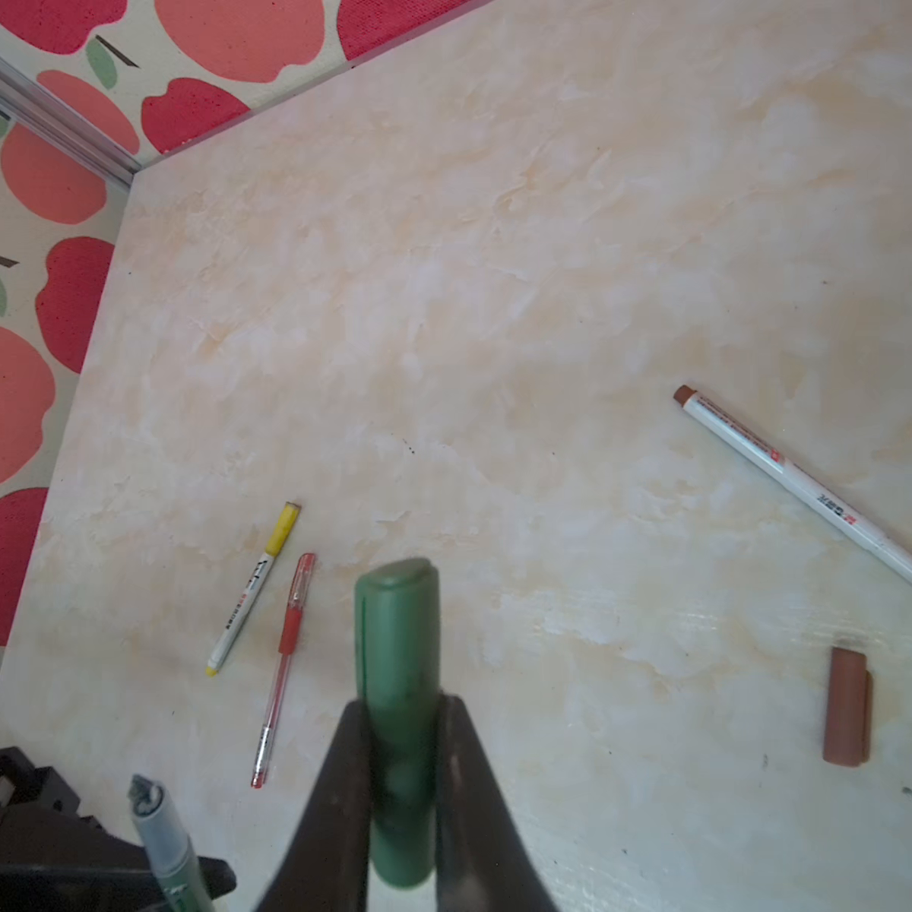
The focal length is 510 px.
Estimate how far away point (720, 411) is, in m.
0.26
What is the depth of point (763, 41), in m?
0.30
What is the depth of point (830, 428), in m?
0.24
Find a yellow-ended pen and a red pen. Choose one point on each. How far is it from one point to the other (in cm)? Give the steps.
Yellow-ended pen: pixel (289, 511), depth ≈ 39.4 cm
Red pen: pixel (310, 558), depth ≈ 37.9 cm
Offset across the image ≈ 3.6 cm
Depth offset = 39.4 - 37.9 = 1.5 cm
Distance = √(offset across the image² + depth offset²) = √(3.6² + 1.5²) = 3.9 cm
